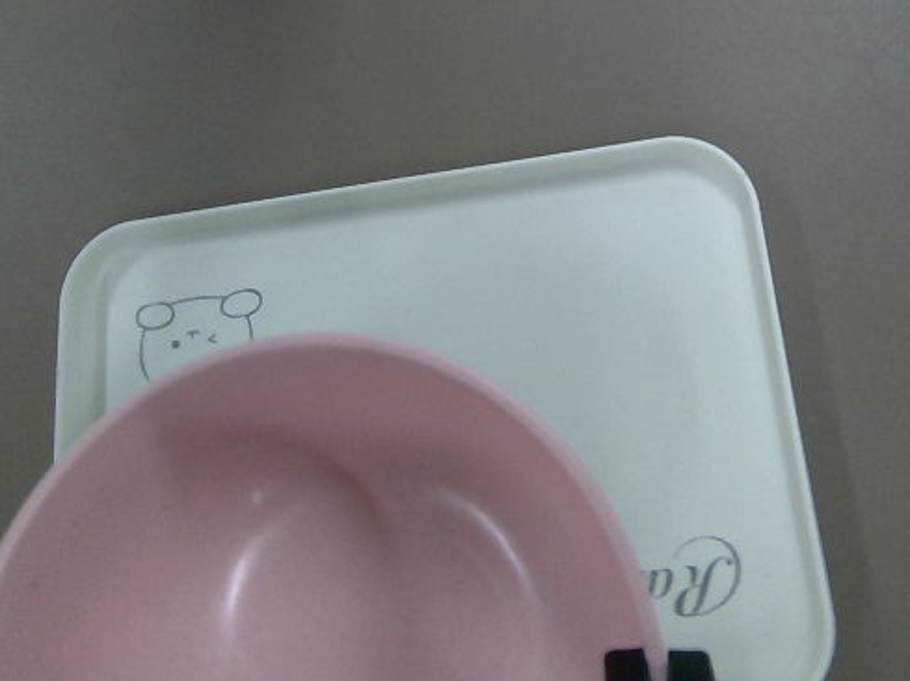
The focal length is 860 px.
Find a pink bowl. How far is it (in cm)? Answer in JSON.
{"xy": [330, 508], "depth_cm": 26.0}
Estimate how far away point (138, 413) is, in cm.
23.3
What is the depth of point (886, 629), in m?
0.31
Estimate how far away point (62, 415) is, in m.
0.37
